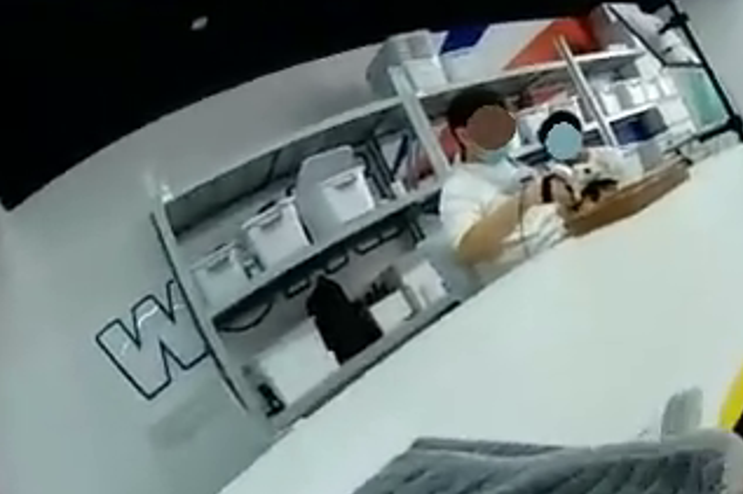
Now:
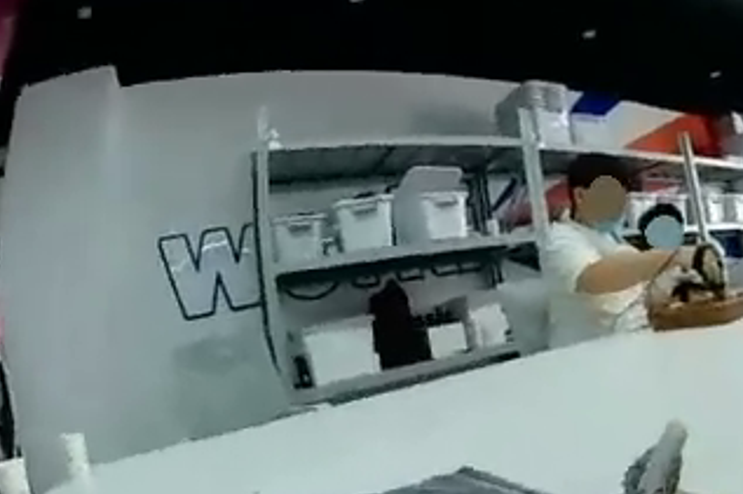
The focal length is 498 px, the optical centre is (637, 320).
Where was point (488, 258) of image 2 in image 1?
[404, 220]
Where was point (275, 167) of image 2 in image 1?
[175, 217]
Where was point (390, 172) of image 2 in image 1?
[284, 173]
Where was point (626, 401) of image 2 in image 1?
[557, 320]
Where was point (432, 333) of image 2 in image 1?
[375, 310]
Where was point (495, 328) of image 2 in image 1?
[431, 284]
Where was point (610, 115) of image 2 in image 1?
[481, 43]
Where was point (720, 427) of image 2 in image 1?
[644, 320]
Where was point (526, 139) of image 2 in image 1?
[403, 94]
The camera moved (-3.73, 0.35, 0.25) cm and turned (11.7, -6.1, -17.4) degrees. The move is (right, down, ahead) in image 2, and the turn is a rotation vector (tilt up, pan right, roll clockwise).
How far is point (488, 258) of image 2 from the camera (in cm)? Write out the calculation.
In image 1: (404, 220)
Lens distortion: too large to triangulate
Depth by eye ≈ 306.7 cm
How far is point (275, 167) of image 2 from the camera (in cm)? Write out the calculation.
In image 1: (175, 217)
Lens distortion: too large to triangulate
Depth by eye ≈ 187.1 cm
